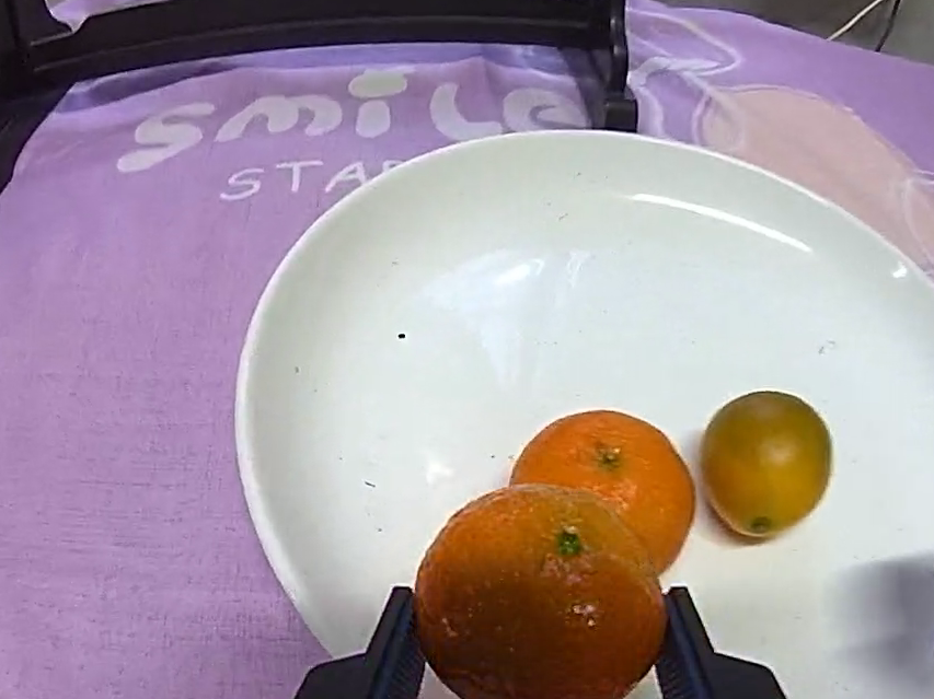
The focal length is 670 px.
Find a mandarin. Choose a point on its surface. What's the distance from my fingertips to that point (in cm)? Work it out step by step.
Where the fingertips would meet: at (536, 617), depth ≈ 13.1 cm
Mandarin: at (538, 597), depth ≈ 9.9 cm
Ahead = object depth − fingertip depth = 9.9 − 13.1 = -3.2 cm
Right of the fingertips ≈ 0.0 cm
Down from the fingertips ≈ -1.1 cm
Distance = √(ahead² + right² + down²) = √((-3.2)² + 0.0² + (-1.1)²) = 3.4 cm
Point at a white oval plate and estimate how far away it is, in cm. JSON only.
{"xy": [502, 286], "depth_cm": 23.5}
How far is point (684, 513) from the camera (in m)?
0.16
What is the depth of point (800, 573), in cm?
18.6
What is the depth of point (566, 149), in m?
0.25
